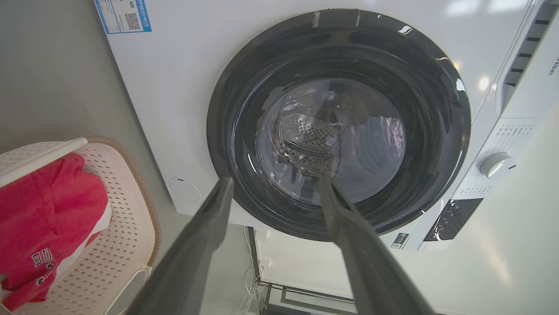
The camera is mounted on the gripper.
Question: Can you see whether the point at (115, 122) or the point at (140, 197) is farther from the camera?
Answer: the point at (115, 122)

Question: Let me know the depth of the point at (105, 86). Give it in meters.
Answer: approx. 0.426 m

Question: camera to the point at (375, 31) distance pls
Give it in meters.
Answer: approx. 0.273 m

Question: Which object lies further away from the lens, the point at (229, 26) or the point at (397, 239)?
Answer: the point at (397, 239)

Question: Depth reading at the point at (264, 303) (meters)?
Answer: approx. 1.928 m

